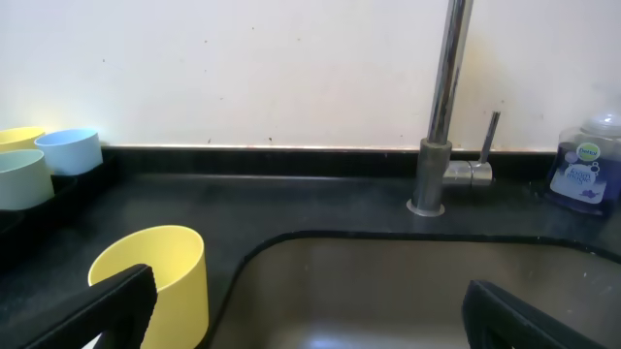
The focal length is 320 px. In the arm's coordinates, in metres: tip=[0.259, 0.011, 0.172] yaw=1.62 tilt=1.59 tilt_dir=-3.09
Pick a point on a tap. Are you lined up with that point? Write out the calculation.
Tap: pixel (441, 173)
Going straight down, the gripper lands: below the image
Offset right in the image ~ 0.149 m
Offset up in the image ~ 0.277 m
Image right, in the arm's axes = (cos(yaw), sin(yaw)) = (cos(1.62), sin(1.62)) = (-0.049, 0.999)
Image up, in the arm's axes = (-sin(yaw), cos(yaw)) = (-0.999, -0.049)
Move = offset right * image right + offset up * image up = 0.149 * (-0.049, 0.999) + 0.277 * (-0.999, -0.049) = (-0.284, 0.135) m
New position = tip + move = (0.259, 0.011) + (-0.284, 0.135) = (-0.025, 0.146) m
Distance to move = sqrt((-0.284)**2 + 0.135**2) = 0.314 m
Lined up (within 0.02 m)? 0.314 >= 0.02, so no
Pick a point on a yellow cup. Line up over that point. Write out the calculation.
Yellow cup: pixel (165, 246)
Going straight down, the gripper lands: below the image
Offset right in the image ~ -0.131 m
Offset up in the image ~ 0.141 m
Image right, in the arm's axes = (cos(yaw), sin(yaw)) = (cos(1.62), sin(1.62)) = (-0.049, 0.999)
Image up, in the arm's axes = (-sin(yaw), cos(yaw)) = (-0.999, -0.049)
Move = offset right * image right + offset up * image up = -0.131 * (-0.049, 0.999) + 0.141 * (-0.999, -0.049) = (-0.134, -0.138) m
New position = tip + move = (0.259, 0.011) + (-0.134, -0.138) = (0.125, -0.127) m
Distance to move = sqrt((-0.134)**2 + (-0.138)**2) = 0.192 m
Lined up to begin with (within 0.02 m)? 0.192 >= 0.02, so no
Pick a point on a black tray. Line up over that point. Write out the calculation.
Black tray: pixel (29, 224)
Going straight down, the gripper lands: below the image
Offset right in the image ~ -0.320 m
Offset up in the image ~ 0.209 m
Image right, in the arm's axes = (cos(yaw), sin(yaw)) = (cos(1.62), sin(1.62)) = (-0.049, 0.999)
Image up, in the arm's axes = (-sin(yaw), cos(yaw)) = (-0.999, -0.049)
Move = offset right * image right + offset up * image up = -0.320 * (-0.049, 0.999) + 0.209 * (-0.999, -0.049) = (-0.193, -0.330) m
New position = tip + move = (0.259, 0.011) + (-0.193, -0.330) = (0.066, -0.319) m
Distance to move = sqrt((-0.193)**2 + (-0.330)**2) = 0.382 m
Lined up to begin with (within 0.02 m)? 0.382 >= 0.02, so no
